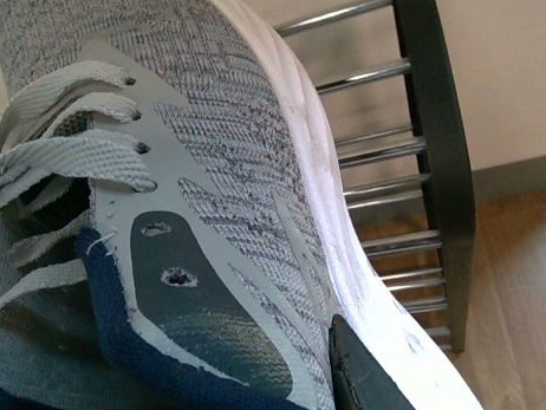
depth of the spot at (53, 339): 11.3 cm
the spot at (343, 228) distance to camera: 13.4 cm
3D dist the spot at (131, 21) to the spot at (97, 290): 8.8 cm
the spot at (333, 170) observed depth: 14.7 cm
dist the spot at (53, 339) to the spot at (333, 170): 9.1 cm
